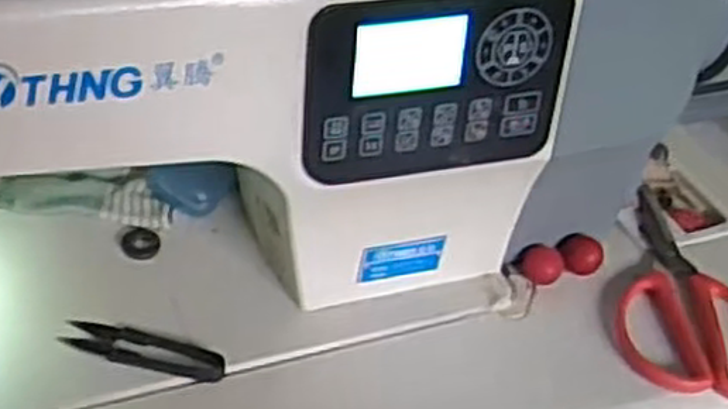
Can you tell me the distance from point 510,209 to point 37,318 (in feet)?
0.978

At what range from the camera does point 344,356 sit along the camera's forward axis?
60.2 centimetres

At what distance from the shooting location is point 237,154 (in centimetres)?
52.1

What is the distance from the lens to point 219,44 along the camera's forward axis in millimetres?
478

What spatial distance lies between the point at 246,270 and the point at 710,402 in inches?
11.63

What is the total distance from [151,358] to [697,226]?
413mm

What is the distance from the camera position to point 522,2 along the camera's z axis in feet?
1.720

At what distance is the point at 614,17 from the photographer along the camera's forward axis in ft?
1.989

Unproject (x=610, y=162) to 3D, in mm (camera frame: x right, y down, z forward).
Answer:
(160, -28, 666)

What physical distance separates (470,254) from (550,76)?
14.7 cm

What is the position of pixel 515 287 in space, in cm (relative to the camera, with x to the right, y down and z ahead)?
(9.9, 5.4, 67.1)

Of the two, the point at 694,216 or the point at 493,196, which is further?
the point at 694,216

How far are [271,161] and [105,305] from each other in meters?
0.158

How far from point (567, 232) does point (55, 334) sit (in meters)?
0.344

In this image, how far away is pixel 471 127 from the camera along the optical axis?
561 mm

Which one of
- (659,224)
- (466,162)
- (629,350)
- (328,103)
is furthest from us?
(659,224)

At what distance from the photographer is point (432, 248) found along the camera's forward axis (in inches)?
24.95

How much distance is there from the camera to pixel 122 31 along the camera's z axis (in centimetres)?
45.5

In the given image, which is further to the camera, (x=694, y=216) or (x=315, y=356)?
(x=694, y=216)

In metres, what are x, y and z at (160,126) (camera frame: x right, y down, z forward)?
(-0.102, -0.039, 0.493)

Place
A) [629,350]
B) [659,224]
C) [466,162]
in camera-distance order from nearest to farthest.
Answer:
[466,162]
[629,350]
[659,224]

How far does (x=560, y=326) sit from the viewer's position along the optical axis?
2.140 feet

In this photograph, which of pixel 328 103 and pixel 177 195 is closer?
pixel 328 103
